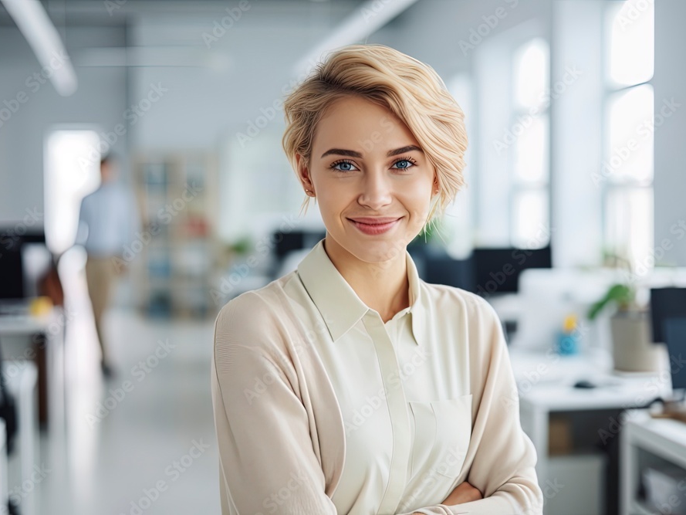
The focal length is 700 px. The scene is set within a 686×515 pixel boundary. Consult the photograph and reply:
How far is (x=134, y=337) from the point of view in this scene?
901 cm

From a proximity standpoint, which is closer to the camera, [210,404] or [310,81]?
[310,81]

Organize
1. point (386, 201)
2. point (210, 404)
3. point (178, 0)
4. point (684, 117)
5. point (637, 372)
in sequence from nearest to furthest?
point (386, 201) → point (637, 372) → point (684, 117) → point (210, 404) → point (178, 0)

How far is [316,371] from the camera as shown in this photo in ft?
3.81

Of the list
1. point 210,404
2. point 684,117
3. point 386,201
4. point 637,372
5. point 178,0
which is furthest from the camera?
point 178,0

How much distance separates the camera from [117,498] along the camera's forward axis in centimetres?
368

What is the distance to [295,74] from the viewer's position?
10.5 metres

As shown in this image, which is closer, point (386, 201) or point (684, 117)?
point (386, 201)

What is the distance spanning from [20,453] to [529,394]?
246cm

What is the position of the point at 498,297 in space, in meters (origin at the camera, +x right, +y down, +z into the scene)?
(1.06, 0.27, 4.82)

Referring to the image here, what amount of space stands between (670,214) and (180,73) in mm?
7966

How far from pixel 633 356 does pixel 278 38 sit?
8.54 m

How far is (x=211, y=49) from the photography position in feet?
33.9

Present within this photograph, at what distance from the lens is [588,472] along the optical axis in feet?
10.2

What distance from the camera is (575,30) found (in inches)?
234

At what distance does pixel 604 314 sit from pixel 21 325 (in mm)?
3533

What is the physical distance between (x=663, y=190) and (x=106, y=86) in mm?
9471

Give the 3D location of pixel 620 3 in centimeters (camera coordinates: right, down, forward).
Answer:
(220, -202, 565)

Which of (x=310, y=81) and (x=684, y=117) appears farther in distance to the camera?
(x=684, y=117)

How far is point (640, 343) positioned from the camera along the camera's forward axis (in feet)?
11.0

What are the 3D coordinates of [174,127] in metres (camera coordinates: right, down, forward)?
(-2.57, -1.98, 10.64)

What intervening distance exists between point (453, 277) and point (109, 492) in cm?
232

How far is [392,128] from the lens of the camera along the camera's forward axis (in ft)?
3.74
